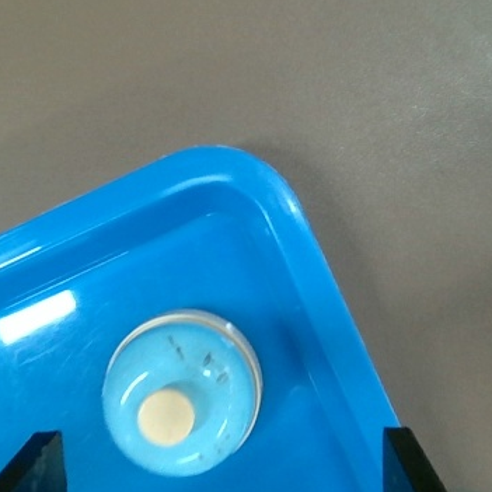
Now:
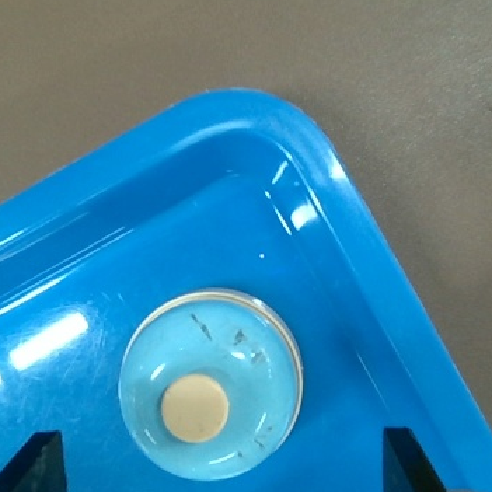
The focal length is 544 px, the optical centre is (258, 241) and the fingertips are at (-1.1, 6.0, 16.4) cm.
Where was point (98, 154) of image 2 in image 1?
[99, 193]
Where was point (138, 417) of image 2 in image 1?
[117, 421]
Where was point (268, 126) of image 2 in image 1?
[245, 181]
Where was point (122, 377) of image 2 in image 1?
[106, 385]
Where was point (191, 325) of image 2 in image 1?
[167, 346]
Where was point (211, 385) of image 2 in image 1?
[181, 398]
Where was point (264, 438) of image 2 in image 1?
[222, 443]
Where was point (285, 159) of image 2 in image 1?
[257, 208]
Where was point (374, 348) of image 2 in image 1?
[321, 370]
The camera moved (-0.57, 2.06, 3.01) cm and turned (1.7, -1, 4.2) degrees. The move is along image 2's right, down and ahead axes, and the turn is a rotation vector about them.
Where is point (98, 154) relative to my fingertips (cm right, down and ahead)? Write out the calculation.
In image 1: (99, 193)
Lens distortion: small
Corrected for the turn = (99, 193) rotated by (-1.7, 1, -4.2) degrees = (107, 221)
Parallax in y = 221 − 154 = 67 px
Pixels from centre = 221 − 241 = -20 px
Depth = (focal length × move down − pixels from centre × move ahead) ÷ parallax = (544 × 2.06 − (-20) × 3.01) ÷ 67 = (1120.64 − (-60.2)) ÷ 67 = 1180.84 ÷ 67 = 17.6 cm
Right of the camera = (x − centre x) × depth ÷ focal length = (98 − 258) × 17.6 ÷ 544 = -5.2 cm
Down from the camera = (y − centre y) × depth ÷ focal length = (154 − 241) × 17.6 ÷ 544 = -2.8 cm
Offset = (right, down, depth) − fingertips = (-5.2, -2.8, 17.6) − (-1.1, 6.0, 16.4) = (-4.1, -8.8, 1.2) cm
Between the fingers? no
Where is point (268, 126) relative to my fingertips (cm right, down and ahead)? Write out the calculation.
In image 1: (245, 181)
Lens distortion: small
Corrected for the turn = (245, 181) rotated by (-1.7, 1, -4.2) degrees = (251, 198)
Parallax in y = 198 − 126 = 72 px
Pixels from centre = 198 − 241 = -43 px
Depth = (focal length × move down − pixels from centre × move ahead) ÷ parallax = (544 × 2.06 − (-43) × 3.01) ÷ 72 = (1120.64 − (-129.43)) ÷ 72 = 1250.07 ÷ 72 = 17.4 cm
Right of the camera = (x − centre x) × depth ÷ focal length = (268 − 258) × 17.4 ÷ 544 = 0.3 cm
Down from the camera = (y − centre y) × depth ÷ focal length = (126 − 241) × 17.4 ÷ 544 = -3.7 cm
Offset = (right, down, depth) − fingertips = (0.3, -3.7, 17.4) − (-1.1, 6.0, 16.4) = (1.4, -9.7, 1.0) cm
Between the fingers? no
